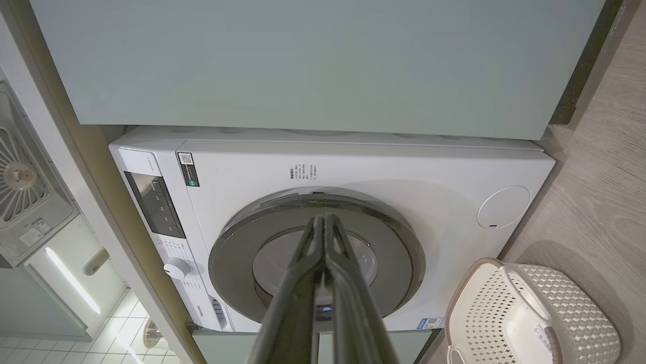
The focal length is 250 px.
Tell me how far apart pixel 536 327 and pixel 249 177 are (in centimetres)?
67.8

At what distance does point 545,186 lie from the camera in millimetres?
512

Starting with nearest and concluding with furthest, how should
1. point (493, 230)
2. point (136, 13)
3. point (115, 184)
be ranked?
point (136, 13) → point (115, 184) → point (493, 230)

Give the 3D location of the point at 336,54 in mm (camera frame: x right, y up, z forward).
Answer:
(20, 183, 349)

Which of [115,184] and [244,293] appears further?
[244,293]

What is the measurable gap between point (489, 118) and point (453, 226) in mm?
238

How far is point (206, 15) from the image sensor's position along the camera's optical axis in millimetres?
318

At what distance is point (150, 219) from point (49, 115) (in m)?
0.250

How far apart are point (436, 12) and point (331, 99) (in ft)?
0.605

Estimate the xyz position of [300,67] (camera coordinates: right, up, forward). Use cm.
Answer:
(-3.2, 16.7, 35.6)

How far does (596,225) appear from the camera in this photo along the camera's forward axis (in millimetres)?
410

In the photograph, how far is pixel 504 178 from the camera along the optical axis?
0.475 metres

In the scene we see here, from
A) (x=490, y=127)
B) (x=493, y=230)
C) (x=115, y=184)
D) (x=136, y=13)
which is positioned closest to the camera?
(x=136, y=13)

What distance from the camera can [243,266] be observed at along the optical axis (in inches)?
22.21

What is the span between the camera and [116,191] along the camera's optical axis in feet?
1.564

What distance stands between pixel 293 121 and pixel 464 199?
0.374 metres

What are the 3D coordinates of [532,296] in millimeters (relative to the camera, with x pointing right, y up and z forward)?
(345, -185, 391)

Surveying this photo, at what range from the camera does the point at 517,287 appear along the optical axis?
0.427 m

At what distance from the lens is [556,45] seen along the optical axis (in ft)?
1.172

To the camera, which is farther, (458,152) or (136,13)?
(458,152)

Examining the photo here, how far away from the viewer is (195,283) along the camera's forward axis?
62.9 centimetres

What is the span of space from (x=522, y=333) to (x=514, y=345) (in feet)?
0.134

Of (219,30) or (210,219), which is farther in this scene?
(210,219)
